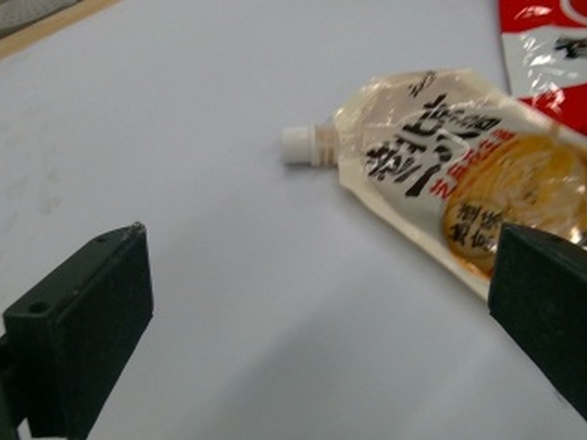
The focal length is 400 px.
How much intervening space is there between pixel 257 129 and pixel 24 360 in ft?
0.587

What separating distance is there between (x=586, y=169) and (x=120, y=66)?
0.277m

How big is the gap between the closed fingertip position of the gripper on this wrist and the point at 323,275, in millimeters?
54

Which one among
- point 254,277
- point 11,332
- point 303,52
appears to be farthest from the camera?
point 303,52

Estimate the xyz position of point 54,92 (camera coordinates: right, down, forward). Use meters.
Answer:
(-0.165, -0.088, 0.267)

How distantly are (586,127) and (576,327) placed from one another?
0.472ft

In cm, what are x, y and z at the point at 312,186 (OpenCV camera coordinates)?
(0.9, -1.6, 19.3)

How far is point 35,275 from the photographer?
0.180 meters

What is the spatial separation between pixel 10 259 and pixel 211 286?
106mm

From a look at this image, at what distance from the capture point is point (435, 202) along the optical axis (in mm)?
164

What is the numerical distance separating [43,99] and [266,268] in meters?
0.211

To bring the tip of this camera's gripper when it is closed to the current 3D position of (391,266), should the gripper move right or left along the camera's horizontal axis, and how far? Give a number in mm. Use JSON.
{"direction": "right", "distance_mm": 35}

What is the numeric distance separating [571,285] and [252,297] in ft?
0.373

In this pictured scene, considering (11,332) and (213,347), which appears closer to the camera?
(11,332)

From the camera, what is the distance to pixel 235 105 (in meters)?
0.235

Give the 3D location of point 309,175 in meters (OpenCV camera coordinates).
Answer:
(0.007, -0.022, 0.198)

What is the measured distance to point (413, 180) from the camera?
174mm

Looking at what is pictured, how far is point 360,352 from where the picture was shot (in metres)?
0.146

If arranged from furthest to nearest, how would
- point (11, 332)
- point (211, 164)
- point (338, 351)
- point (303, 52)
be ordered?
1. point (303, 52)
2. point (211, 164)
3. point (338, 351)
4. point (11, 332)

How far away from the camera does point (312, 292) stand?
0.530ft

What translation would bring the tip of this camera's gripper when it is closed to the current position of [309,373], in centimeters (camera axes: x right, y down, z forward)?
(0.1, 4.8, 3.0)

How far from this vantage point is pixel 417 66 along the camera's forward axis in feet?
0.774

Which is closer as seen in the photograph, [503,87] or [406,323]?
[406,323]

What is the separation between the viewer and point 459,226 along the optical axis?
0.156 meters

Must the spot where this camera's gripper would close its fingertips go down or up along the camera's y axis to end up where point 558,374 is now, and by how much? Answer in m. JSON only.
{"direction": "down", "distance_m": 0.022}

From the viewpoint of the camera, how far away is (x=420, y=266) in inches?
6.41
